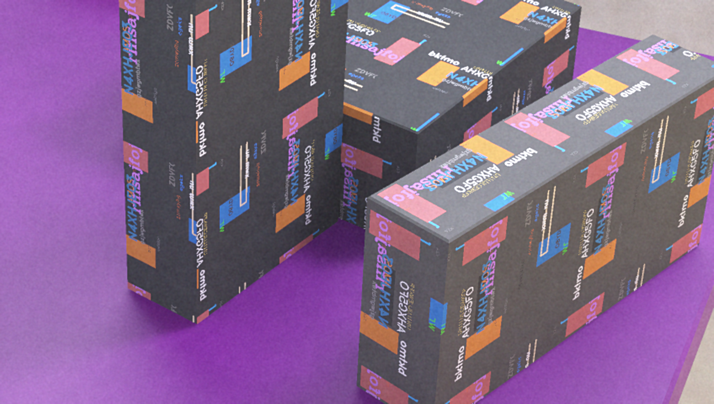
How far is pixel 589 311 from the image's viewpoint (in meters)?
0.78

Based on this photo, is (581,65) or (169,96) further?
(581,65)

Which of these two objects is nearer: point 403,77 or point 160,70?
point 160,70

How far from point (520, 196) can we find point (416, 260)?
46mm

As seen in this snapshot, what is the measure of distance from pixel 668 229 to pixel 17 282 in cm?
27.5

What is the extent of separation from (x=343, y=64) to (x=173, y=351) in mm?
139

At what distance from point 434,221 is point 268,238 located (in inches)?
5.09

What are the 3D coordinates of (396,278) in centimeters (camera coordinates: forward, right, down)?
(70.4, 1.4, 2.8)

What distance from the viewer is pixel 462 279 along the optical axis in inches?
27.30

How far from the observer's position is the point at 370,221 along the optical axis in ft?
2.30

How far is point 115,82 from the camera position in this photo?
0.93 meters

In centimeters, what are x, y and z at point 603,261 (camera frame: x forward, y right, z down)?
(77.3, 10.0, 2.4)

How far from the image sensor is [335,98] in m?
0.80

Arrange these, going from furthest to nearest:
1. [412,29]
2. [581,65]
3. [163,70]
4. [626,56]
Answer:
1. [581,65]
2. [412,29]
3. [626,56]
4. [163,70]

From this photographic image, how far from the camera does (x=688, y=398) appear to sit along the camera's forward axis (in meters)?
1.15

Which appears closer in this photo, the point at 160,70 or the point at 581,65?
the point at 160,70

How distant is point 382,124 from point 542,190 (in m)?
0.11

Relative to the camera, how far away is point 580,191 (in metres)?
0.73

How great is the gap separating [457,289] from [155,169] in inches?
5.33

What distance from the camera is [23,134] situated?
88.8cm

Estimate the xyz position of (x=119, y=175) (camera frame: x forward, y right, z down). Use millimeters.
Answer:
(863, -108, -12)

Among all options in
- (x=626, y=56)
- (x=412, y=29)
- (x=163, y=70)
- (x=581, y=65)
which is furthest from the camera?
(x=581, y=65)

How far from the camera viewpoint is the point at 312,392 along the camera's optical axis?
744 mm
